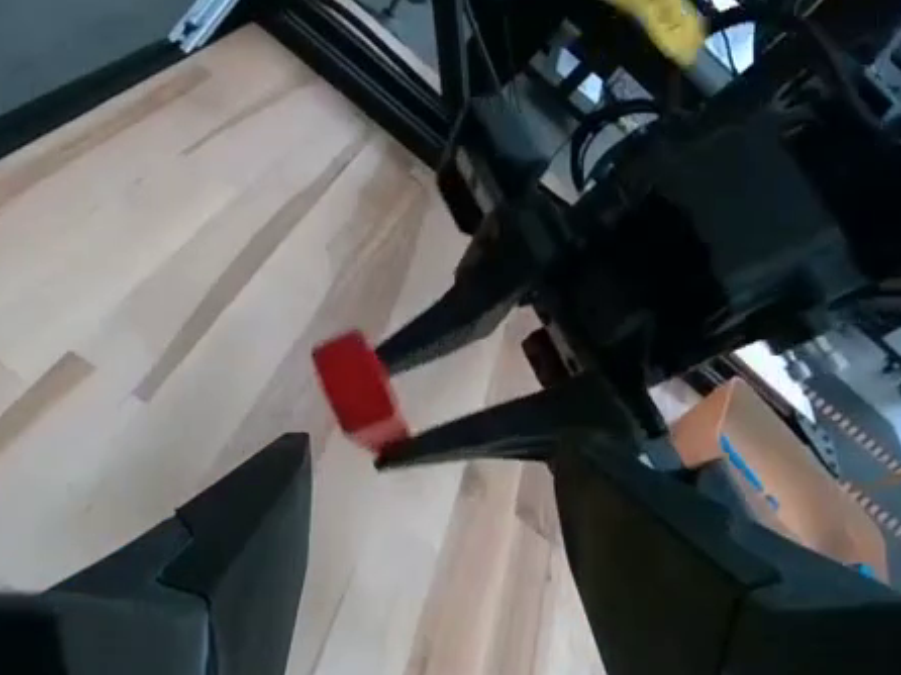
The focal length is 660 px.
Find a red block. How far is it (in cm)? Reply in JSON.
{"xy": [350, 368], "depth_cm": 16.2}
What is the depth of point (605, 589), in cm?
8.8
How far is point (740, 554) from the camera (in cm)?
6.6
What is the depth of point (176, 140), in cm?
43.3
